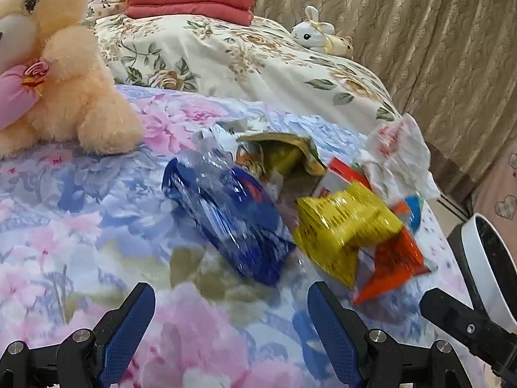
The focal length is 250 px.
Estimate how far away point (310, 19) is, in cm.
76.5
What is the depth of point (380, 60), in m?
1.19
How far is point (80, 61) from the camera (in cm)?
15.5
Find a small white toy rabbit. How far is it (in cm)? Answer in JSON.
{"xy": [313, 33], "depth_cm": 77.0}
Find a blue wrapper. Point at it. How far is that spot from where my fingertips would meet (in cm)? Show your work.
Where the fingertips would meet: at (228, 285), depth ≈ 13.1 cm
Blue wrapper: at (226, 202), depth ≈ 14.6 cm
Forward = object depth - fingertip depth = 14.6 - 13.1 = 1.5 cm
Right of the fingertips ≈ -0.1 cm
Down from the fingertips ≈ -4.4 cm
Straight-line distance = √(forward² + right² + down²) = √(1.5² + (-0.1)² + (-4.4)²) = 4.6 cm
